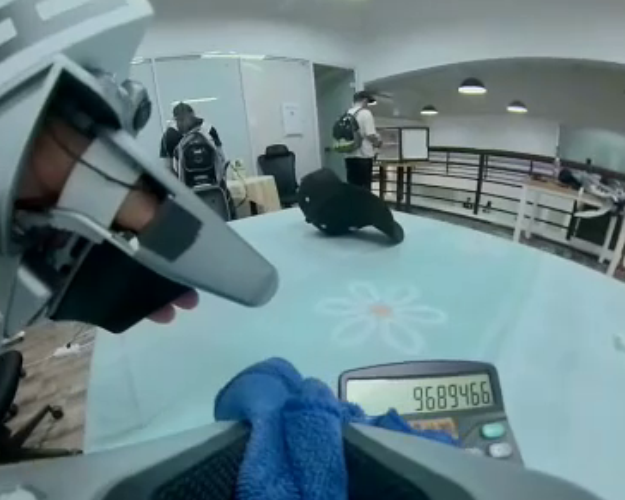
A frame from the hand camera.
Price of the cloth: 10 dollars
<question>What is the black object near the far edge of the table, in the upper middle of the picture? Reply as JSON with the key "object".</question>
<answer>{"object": "cap"}</answer>
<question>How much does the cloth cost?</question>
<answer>The cloth costs 10 dollars.</answer>
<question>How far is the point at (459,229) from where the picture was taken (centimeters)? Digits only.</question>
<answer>57.4</answer>
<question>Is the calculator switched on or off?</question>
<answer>The calculator is on, since digits are showing on its screen.</answer>
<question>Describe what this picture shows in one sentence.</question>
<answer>A gripper is held over a light blue table with a black cap, a blue cloth and a calculator on it, while two people wearing backpacks stand in the room behind.</answer>
